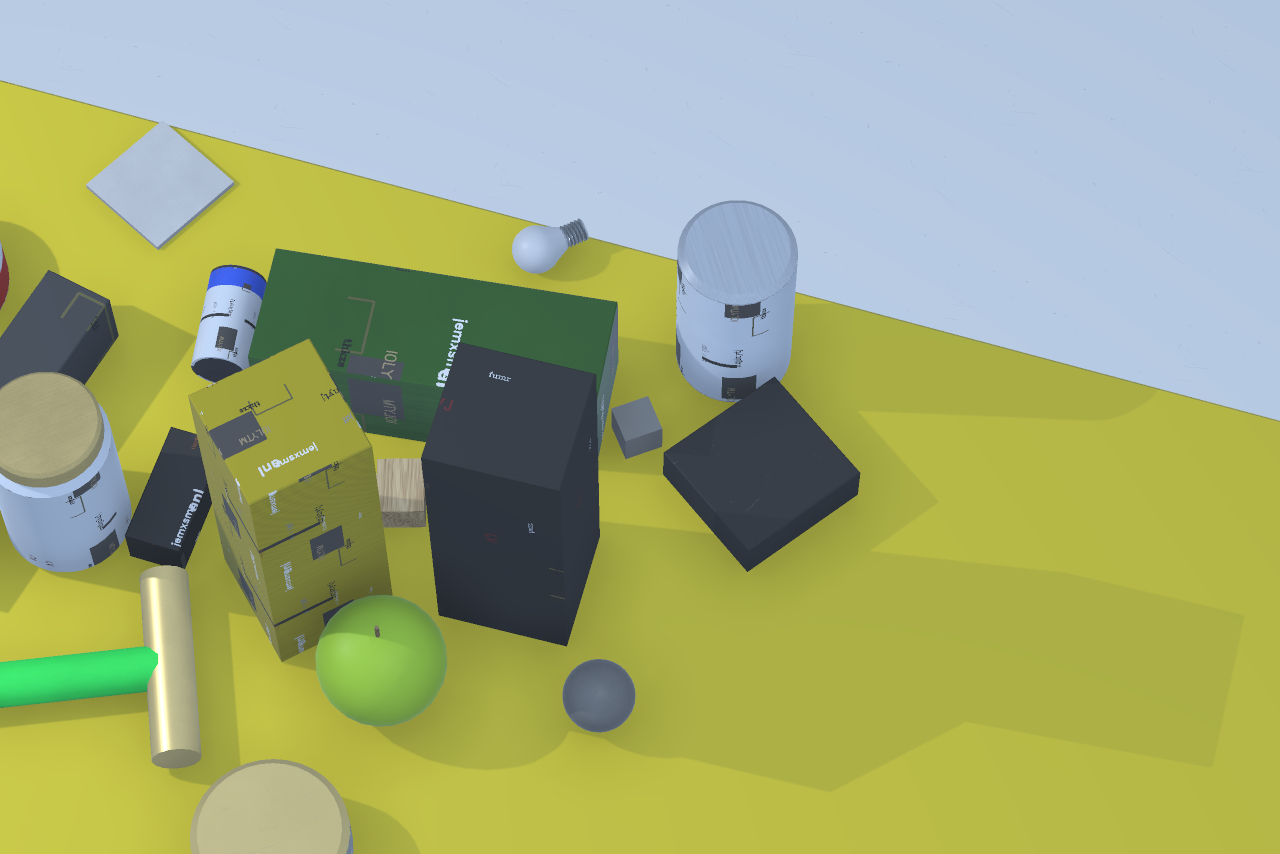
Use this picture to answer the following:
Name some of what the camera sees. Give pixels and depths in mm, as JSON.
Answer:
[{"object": "can", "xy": [735, 299], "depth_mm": 2076}, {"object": "ball", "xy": [598, 695], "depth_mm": 2057}]

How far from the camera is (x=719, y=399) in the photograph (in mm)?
2177

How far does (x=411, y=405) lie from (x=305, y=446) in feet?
0.625

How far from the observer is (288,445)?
194.8 centimetres

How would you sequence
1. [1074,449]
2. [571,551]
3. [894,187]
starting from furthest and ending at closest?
[894,187] → [1074,449] → [571,551]

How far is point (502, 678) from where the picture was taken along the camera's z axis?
2.103m

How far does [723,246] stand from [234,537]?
1.016 feet

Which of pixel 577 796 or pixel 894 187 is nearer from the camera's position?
pixel 577 796

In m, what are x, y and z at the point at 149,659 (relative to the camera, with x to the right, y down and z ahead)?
(-0.267, 0.127, 2.081)

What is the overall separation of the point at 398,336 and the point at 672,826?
12.26 inches

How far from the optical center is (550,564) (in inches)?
79.59

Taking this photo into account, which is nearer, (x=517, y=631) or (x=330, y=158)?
(x=517, y=631)

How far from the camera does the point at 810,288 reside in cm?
329.3

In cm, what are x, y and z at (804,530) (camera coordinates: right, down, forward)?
(9.2, 5.8, 214.2)

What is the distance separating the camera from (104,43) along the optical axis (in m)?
3.409

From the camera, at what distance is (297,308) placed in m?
2.129

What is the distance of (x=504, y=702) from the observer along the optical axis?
209.7 centimetres

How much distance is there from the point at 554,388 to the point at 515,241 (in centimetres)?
25.7
